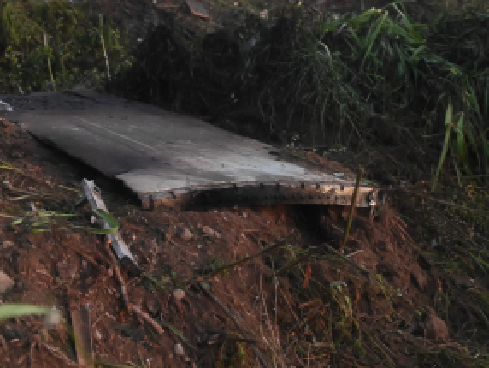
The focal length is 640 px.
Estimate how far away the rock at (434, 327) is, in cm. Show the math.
Edges: (434, 312), (434, 340)
Physical size ~ 10.9 cm
Size in pixels = 340 - 312 = 28 px
Distance = focal length * physical size / size in pixels = 640 * 10.9 / 28 = 249.1 cm
